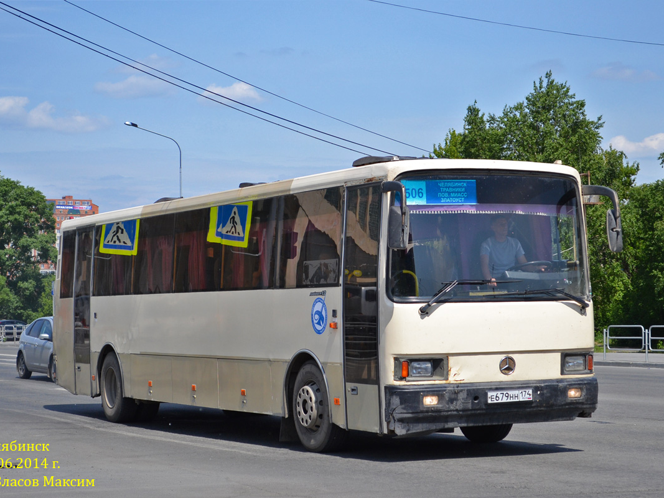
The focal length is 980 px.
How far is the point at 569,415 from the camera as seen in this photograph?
386 inches

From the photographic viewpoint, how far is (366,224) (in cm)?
979

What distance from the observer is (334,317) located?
1005 cm

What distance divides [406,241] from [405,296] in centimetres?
63

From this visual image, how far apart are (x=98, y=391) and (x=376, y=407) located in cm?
756

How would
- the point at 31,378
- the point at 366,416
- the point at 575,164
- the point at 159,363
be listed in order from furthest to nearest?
the point at 575,164
the point at 31,378
the point at 159,363
the point at 366,416

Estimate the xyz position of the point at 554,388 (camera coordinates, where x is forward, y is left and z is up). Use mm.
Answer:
(9670, -2197, -1382)

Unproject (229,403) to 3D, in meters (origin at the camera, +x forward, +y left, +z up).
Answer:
(11.96, 1.25, -1.88)

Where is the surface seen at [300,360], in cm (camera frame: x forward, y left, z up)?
(1074, 35, -122)

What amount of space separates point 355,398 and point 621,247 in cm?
317

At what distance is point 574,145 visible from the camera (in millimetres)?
59104

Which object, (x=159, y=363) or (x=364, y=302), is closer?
(x=364, y=302)

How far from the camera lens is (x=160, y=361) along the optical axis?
1367 centimetres

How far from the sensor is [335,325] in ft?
32.9

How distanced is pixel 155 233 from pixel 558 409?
22.0ft

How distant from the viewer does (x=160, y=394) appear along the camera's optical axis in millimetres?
13637

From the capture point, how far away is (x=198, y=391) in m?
12.7

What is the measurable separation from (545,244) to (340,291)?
2.12m

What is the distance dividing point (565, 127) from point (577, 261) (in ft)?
169

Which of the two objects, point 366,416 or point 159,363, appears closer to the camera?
point 366,416

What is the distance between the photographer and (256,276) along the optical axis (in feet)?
37.9

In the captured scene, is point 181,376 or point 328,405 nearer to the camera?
point 328,405

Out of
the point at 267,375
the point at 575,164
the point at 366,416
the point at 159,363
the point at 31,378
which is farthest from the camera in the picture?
the point at 575,164
